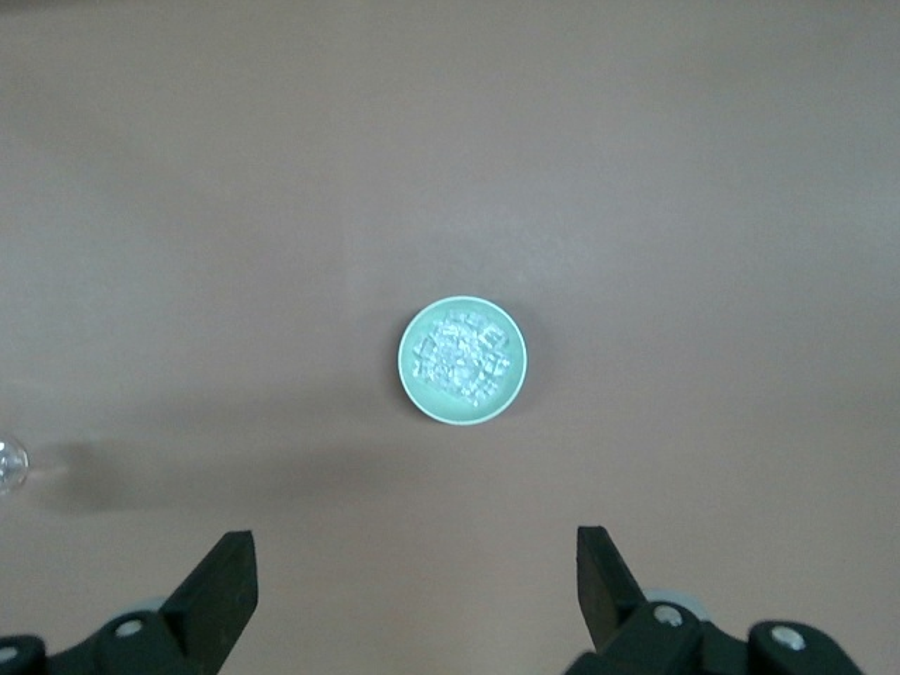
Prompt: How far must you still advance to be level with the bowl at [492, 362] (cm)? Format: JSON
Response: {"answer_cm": 43.6}

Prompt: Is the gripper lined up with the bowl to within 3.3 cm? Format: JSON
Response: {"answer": false}

